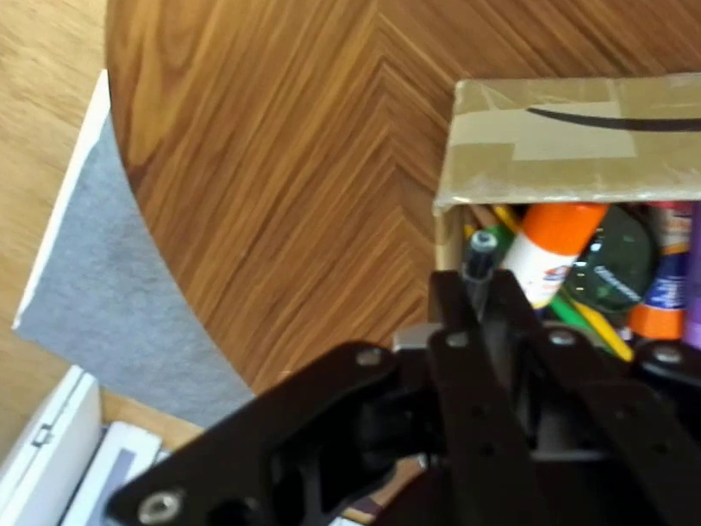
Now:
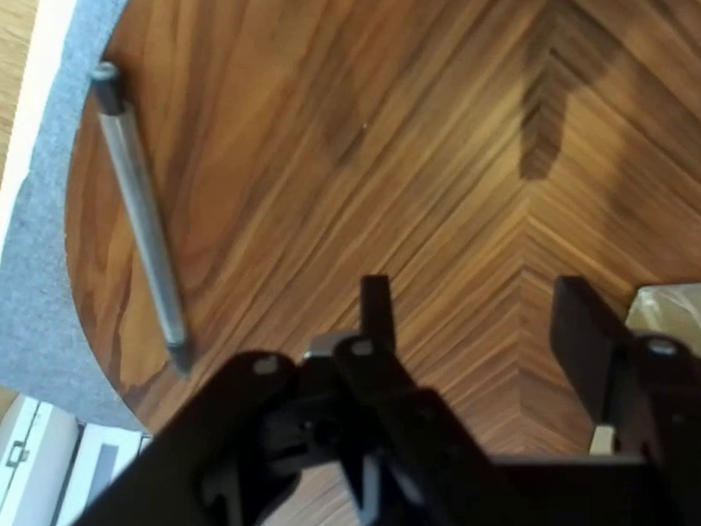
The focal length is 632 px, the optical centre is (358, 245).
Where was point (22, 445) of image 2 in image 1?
[49, 428]
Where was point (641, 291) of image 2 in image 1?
[458, 82]
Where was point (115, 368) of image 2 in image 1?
[125, 147]
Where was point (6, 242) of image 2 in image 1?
[68, 203]
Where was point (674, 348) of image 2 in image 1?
on the gripper
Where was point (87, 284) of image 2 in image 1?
[114, 59]
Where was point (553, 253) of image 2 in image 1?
[401, 46]
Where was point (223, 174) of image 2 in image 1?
out of view
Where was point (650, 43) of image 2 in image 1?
out of view
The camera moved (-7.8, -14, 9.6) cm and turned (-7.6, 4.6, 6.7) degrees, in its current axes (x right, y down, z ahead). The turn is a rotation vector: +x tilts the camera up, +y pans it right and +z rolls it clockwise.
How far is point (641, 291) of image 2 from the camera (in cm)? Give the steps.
Match in image 1: (458, 82)
Lens distortion: small
Without the rotation = (458, 82) rotated by (7.6, -4.6, -6.7) degrees = (385, -17)
Shift in y = -17 - 291 = -308 px
Pixels from centre = -17 - 245 = -262 px
Depth = (focal length · move down - pixels from centre · move ahead) / shift = (632 · (-14) - (-262) · 9.6) / (-308) = (-8848 - (-2515.2)) / (-308) = -6332.8 / (-308) = 20.6 cm
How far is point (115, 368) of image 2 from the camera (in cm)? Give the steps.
Match in image 1: (125, 147)
Lens distortion: small
Without the rotation = (125, 147) rotated by (7.6, -4.6, -6.7) degrees = (42, 87)
Shift in y = 87 - 368 = -281 px
Pixels from centre = 87 - 245 = -158 px
Depth = (focal length · move down - pixels from centre · move ahead) / shift = (632 · (-14) - (-158) · 9.6) / (-281) = (-8848 - (-1516.8)) / (-281) = -7331.2 / (-281) = 26.1 cm
